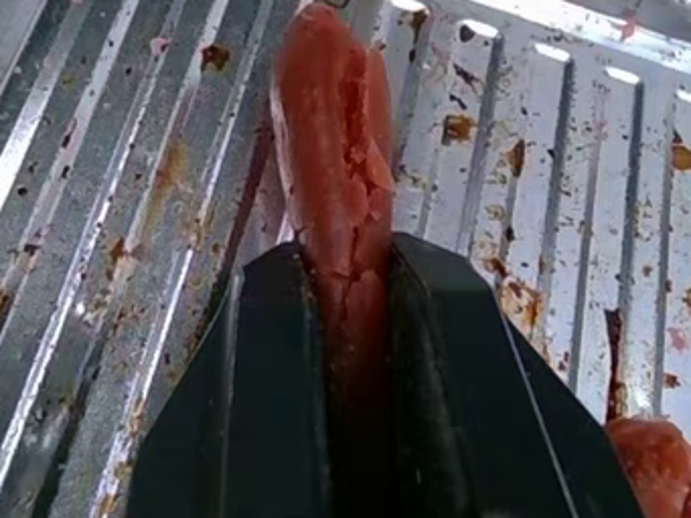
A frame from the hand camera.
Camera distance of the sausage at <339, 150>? approx. 4.0 inches
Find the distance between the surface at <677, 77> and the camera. approx. 5.6 inches
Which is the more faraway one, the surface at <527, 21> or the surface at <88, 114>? the surface at <527, 21>
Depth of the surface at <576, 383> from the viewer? approx. 4.6 inches
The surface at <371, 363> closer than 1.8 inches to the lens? nope
